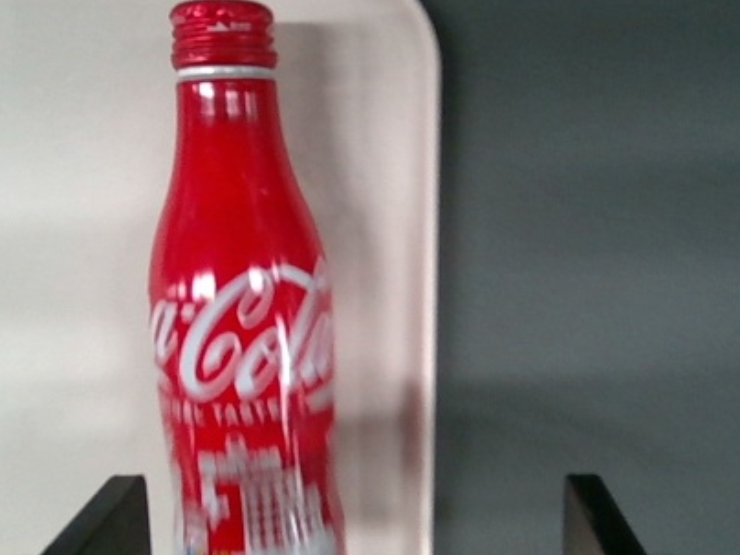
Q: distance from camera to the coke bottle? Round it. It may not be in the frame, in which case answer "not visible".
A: The depth of the coke bottle is 19 cm.
